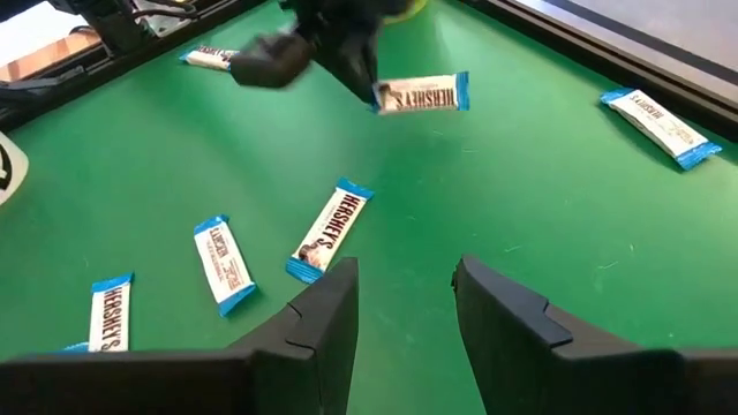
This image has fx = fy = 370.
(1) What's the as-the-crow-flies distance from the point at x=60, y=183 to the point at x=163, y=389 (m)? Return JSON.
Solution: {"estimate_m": 0.482}
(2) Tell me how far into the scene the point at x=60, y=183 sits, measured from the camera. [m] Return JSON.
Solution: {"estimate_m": 0.394}
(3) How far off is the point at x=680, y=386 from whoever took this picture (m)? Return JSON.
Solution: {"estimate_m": 0.036}
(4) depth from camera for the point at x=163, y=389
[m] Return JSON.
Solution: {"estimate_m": 0.034}
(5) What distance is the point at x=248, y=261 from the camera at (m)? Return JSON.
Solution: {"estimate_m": 0.309}
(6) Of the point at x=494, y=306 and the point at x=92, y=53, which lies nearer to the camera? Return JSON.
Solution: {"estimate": "point at x=494, y=306"}
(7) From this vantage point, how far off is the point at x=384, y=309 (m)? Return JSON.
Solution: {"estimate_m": 0.272}
